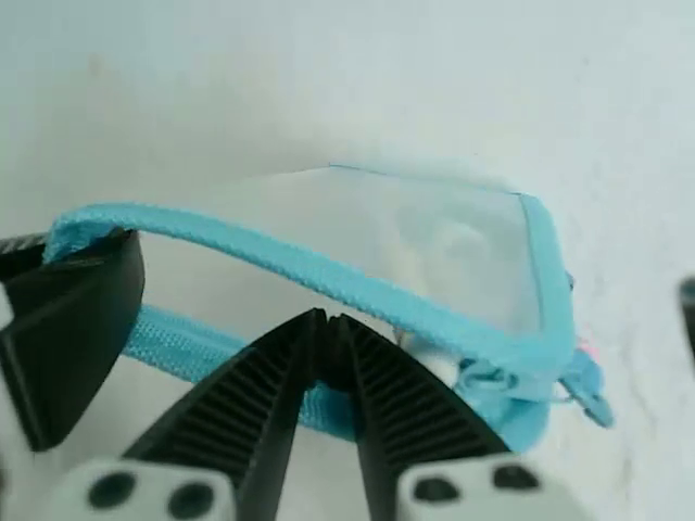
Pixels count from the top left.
Question: between the surface at (x=262, y=313) and the surface at (x=682, y=180) which is further from camera
Answer: surface at (x=262, y=313)

Question: between the surface at (x=289, y=379) and the surface at (x=465, y=224) which is further from camera
Answer: surface at (x=465, y=224)

Question: between the surface at (x=348, y=60) and the surface at (x=186, y=417) which is further from camera
Answer: surface at (x=348, y=60)

